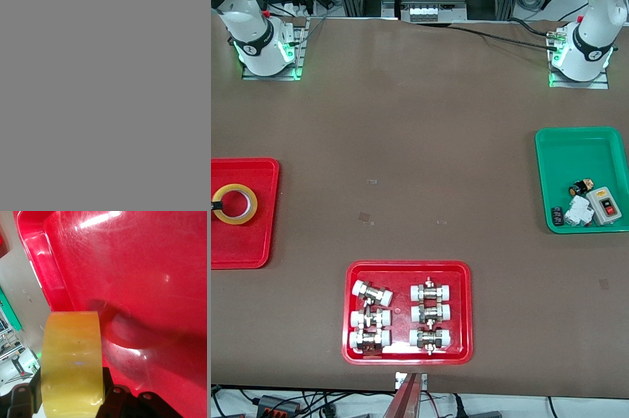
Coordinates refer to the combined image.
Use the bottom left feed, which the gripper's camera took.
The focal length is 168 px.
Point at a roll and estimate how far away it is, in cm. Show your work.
Position in the image: (72, 358)
Endpoints: (40, 365), (101, 364)
Size in the image = √((101 − 40)² + (365 − 364)²) = 61 px
Real size ≈ 4.9 cm
Depth = focal length × real size / size in the image = 168 × 4.9 / 61 = 13.5 cm
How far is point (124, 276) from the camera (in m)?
0.15
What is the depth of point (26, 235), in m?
0.21
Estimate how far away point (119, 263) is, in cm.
14.3
